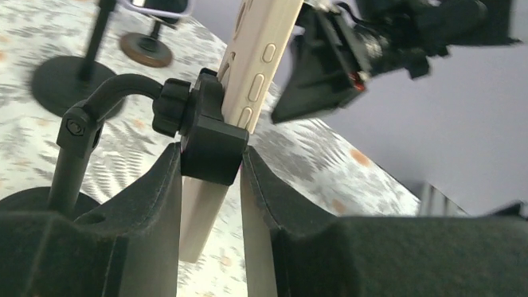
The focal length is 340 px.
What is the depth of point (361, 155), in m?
0.634
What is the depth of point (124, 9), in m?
0.658
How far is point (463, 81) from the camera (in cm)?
59.7
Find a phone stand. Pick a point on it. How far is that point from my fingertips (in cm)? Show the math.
Where the fingertips would meet: pixel (214, 152), depth: about 14.9 cm
Phone stand: pixel (143, 48), depth: about 56.0 cm
Forward = object depth - fingertip depth = 56.0 - 14.9 = 41.1 cm
Right of the fingertips: about -12.1 cm
Down from the fingertips: about -11.9 cm
Straight-line distance = sqrt(forward^2 + right^2 + down^2) = sqrt(41.1^2 + (-12.1)^2 + (-11.9)^2) = 44.5 cm
